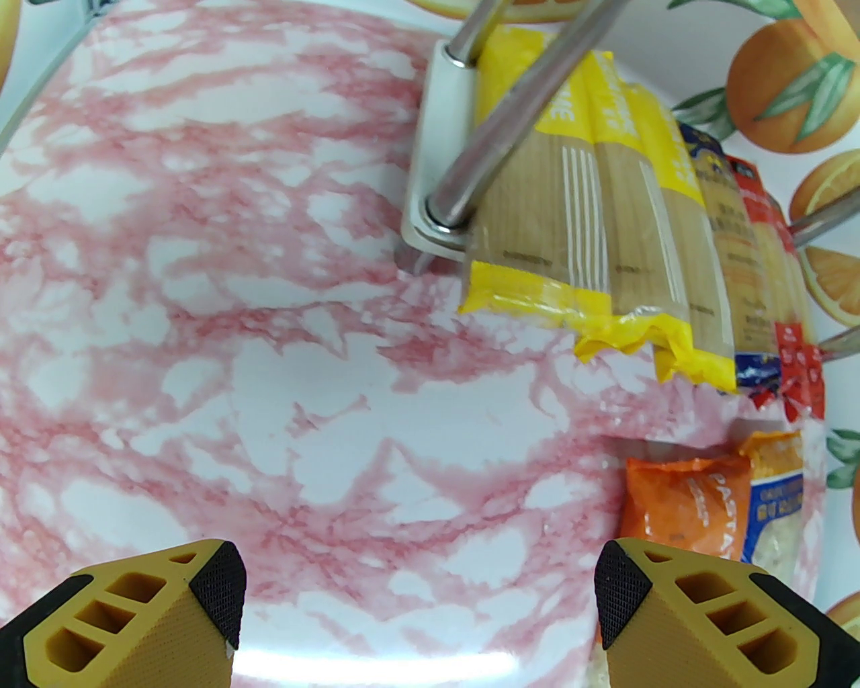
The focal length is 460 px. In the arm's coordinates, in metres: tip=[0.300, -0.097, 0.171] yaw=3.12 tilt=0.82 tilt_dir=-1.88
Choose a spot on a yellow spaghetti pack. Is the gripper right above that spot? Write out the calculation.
Yellow spaghetti pack: pixel (709, 361)
Spot straight below the gripper: (310, 512)
Offset right in the picture ≈ 0.236 m
Offset up in the picture ≈ 0.080 m
Picture right, in the arm's axes = (cos(yaw), sin(yaw)) = (cos(3.12), sin(3.12)) = (-1.000, 0.022)
Picture up, in the arm's axes = (-sin(yaw), cos(yaw)) = (-0.022, -1.000)
Move = offset right × picture right + offset up × picture up = 0.236 × (-1.000, 0.022) + 0.080 × (-0.022, -1.000) = (-0.238, -0.075) m
Target = tip + move = (0.300, -0.097) + (-0.238, -0.075) = (0.062, -0.172) m
Length of the move = √((-0.238)² + (-0.075)²) = 0.250 m
Lined up (within 0.02 m)? 0.250 ≥ 0.02, so no
